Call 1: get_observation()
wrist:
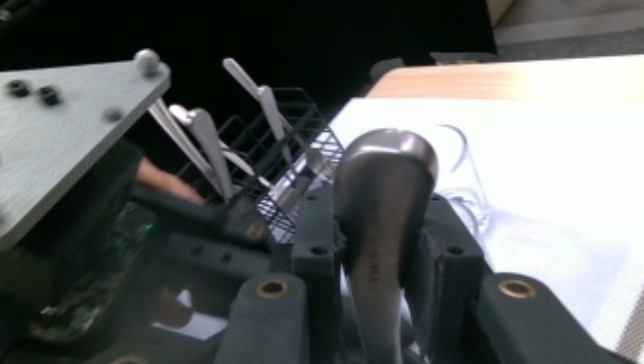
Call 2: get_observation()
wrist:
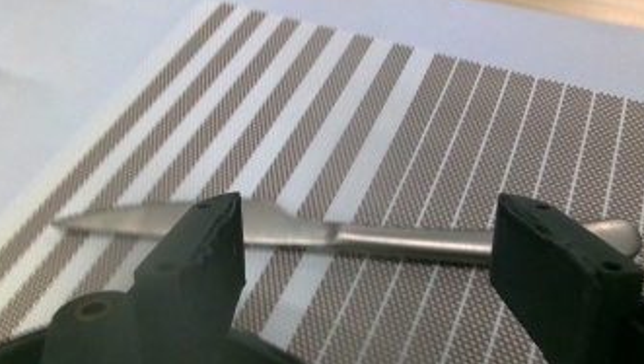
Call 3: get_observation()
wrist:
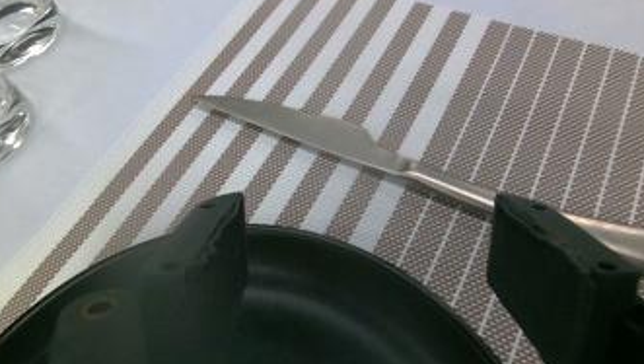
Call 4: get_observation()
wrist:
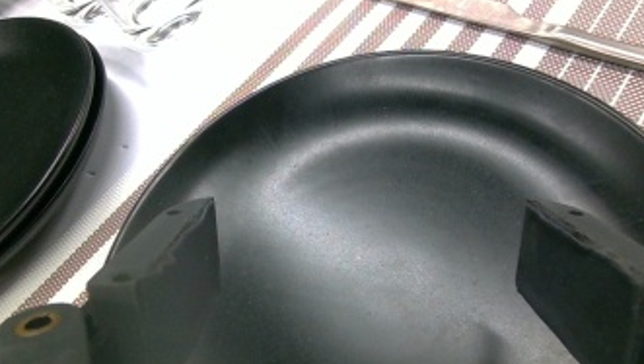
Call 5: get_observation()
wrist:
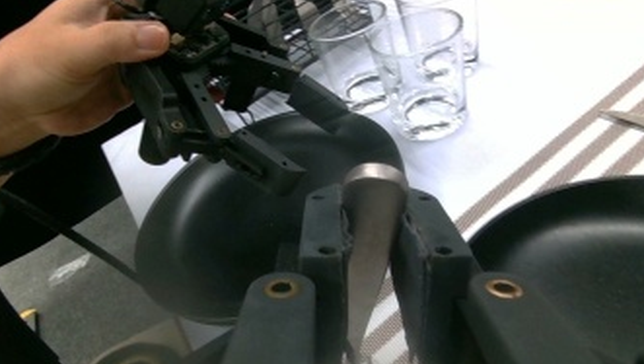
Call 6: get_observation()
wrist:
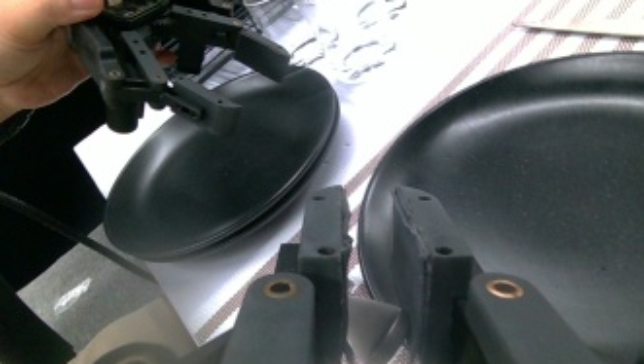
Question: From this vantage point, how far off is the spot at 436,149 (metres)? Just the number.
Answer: 0.27

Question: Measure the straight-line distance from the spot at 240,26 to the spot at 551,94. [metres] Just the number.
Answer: 0.21

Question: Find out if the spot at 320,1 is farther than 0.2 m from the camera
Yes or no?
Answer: Yes.

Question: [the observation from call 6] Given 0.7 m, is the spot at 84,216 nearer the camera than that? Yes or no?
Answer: No.

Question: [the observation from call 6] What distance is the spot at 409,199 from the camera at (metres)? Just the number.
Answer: 0.10

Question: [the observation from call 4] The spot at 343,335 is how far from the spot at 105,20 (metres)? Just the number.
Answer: 0.30

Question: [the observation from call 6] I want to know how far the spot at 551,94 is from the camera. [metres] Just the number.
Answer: 0.26

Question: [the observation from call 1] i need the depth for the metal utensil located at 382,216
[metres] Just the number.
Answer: 0.08

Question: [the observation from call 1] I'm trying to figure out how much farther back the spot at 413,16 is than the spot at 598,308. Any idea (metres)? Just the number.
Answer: 1.28

